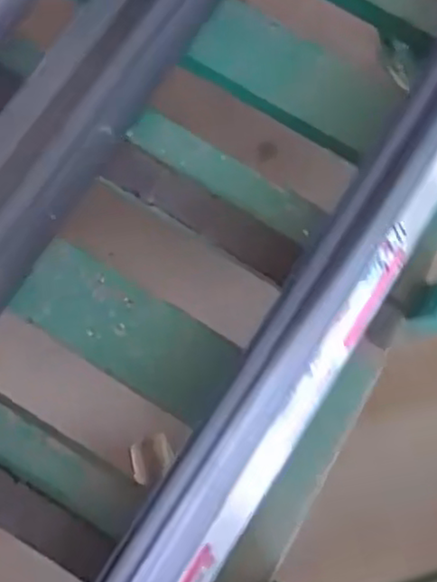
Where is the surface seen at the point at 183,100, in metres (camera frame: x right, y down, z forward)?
(-0.052, -0.290, 1.005)

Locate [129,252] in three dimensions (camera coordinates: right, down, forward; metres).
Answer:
(-0.146, -0.067, 1.128)

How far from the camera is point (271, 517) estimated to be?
0.729 m

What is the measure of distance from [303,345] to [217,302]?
0.521 meters

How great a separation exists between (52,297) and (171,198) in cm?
16.7

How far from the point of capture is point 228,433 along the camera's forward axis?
0.642m

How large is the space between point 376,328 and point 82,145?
1.202 feet

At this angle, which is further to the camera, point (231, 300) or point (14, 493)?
point (231, 300)

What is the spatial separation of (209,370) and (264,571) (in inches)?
8.13

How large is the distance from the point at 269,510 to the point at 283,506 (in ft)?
0.050

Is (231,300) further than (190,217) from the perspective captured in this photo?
Yes

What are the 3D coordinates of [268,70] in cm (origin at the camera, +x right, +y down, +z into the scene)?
(6.2, -27.4, 81.6)

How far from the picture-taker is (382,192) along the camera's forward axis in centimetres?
65.2

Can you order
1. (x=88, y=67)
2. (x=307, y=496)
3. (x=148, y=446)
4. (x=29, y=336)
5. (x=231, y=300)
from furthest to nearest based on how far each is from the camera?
(x=231, y=300)
(x=29, y=336)
(x=148, y=446)
(x=307, y=496)
(x=88, y=67)

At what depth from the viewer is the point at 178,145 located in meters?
0.778

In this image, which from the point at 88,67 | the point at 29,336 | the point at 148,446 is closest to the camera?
the point at 88,67

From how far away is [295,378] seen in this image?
618mm

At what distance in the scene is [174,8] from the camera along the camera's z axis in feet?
2.023

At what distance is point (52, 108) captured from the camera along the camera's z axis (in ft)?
1.972

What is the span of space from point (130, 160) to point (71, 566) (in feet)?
1.374

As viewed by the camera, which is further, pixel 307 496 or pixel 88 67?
pixel 307 496

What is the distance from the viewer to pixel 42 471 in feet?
2.397

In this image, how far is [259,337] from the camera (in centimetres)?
68.3
